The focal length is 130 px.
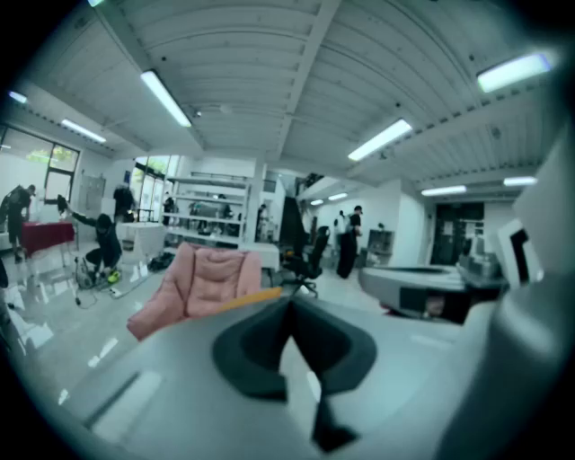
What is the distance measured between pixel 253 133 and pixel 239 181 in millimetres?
1043

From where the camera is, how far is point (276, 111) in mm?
1639

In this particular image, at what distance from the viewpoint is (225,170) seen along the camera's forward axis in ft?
15.61

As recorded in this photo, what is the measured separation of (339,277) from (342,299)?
1130 millimetres

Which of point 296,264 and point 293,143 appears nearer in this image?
point 296,264

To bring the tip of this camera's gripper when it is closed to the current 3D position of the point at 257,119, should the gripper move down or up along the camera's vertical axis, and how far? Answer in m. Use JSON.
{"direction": "up", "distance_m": 1.974}

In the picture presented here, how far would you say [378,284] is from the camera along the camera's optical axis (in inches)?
3.95

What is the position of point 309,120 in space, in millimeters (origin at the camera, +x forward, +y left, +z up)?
(1683, -298, 1634)

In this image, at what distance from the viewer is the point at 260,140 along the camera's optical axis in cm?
261.3

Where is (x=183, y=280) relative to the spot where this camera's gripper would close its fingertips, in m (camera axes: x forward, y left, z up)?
(0.618, 0.703, -0.279)

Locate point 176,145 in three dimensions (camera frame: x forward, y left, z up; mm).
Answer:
(2492, 2856, 2162)

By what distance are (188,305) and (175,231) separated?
8.597ft

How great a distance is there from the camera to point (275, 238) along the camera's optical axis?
5.35m

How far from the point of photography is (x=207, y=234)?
2637 millimetres

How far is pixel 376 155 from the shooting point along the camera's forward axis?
2.35m

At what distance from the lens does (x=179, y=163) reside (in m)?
4.50

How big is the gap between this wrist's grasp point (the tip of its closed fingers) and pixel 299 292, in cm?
213.2

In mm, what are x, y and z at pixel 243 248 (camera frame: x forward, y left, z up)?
(1994, 694, -276)

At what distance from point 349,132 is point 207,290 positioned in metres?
2.87

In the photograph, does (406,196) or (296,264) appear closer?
(296,264)

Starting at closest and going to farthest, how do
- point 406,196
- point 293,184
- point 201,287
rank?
point 201,287, point 406,196, point 293,184

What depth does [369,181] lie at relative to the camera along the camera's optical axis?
12.157 feet

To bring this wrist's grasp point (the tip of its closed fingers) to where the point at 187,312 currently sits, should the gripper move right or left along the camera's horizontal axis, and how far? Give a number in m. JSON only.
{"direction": "left", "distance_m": 0.660}

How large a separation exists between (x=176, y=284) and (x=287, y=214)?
5.65 metres

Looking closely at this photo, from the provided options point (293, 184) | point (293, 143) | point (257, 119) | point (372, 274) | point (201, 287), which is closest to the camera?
point (372, 274)

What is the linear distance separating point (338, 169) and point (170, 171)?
6.68 metres

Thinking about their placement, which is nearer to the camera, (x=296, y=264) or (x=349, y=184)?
(x=296, y=264)
